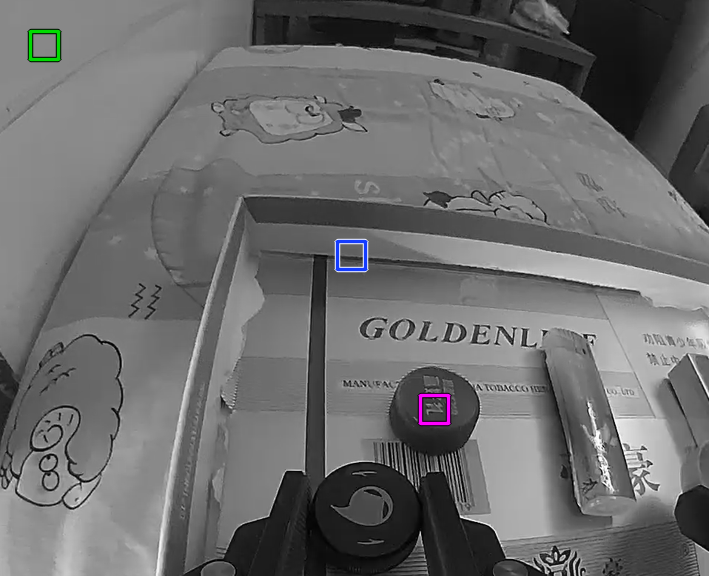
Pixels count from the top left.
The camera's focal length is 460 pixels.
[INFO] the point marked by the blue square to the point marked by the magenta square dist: 95 millimetres
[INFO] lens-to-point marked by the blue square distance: 215 millimetres
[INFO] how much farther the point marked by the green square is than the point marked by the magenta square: 32 millimetres
